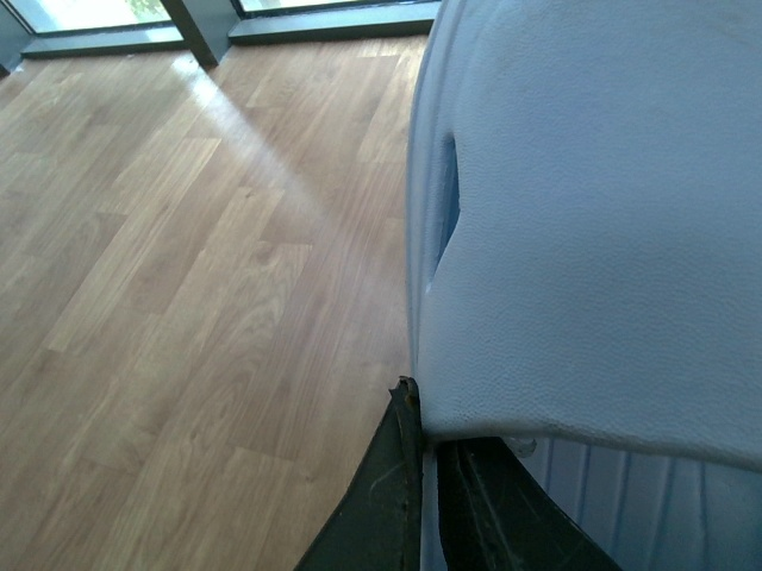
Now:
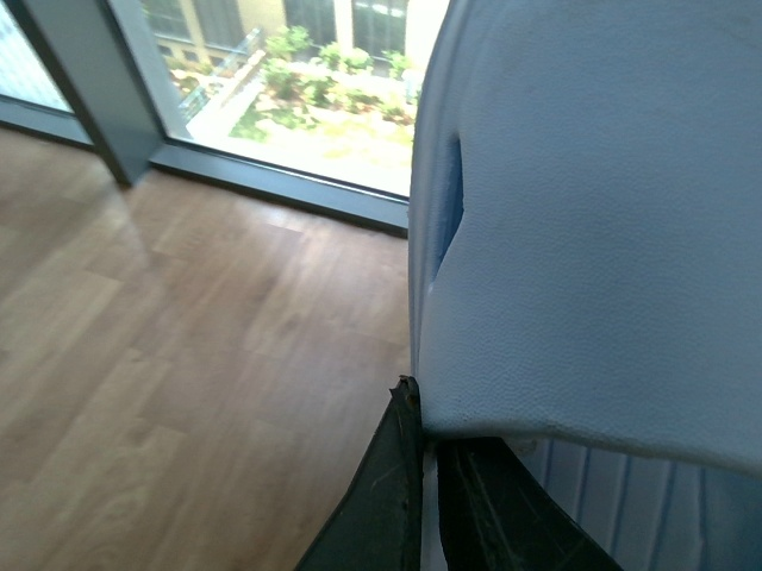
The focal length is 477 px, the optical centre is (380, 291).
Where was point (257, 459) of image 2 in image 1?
hidden
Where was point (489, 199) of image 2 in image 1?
moved
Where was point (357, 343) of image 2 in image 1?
hidden
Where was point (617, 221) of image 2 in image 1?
moved
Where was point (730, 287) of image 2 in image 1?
moved
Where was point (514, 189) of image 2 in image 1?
moved
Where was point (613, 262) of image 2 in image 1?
moved
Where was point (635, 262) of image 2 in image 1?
moved
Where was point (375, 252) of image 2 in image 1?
hidden
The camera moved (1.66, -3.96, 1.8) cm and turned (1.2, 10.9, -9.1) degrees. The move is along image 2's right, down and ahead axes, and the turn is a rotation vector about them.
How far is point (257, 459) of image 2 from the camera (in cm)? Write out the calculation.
Same point in image 1: hidden, so can't triangulate
Estimated depth ≈ 81.6 cm
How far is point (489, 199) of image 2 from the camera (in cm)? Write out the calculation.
Same point in image 1: it moved, so can't triangulate
Estimated depth ≈ 8.0 cm
